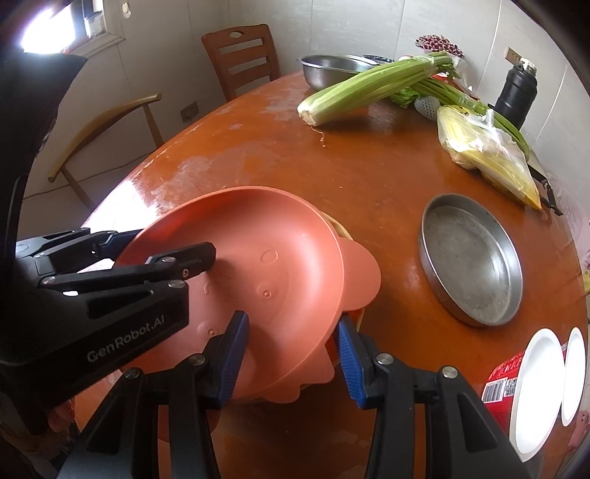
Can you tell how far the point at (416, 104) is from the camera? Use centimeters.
32.1 centimeters.
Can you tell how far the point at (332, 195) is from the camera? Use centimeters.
20.8 centimeters.
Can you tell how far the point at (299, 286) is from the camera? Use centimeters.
13.8 centimeters.
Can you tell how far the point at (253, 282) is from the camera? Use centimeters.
14.5 centimeters.
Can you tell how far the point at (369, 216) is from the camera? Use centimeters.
19.6 centimeters.
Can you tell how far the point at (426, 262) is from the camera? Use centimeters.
15.5 centimeters.
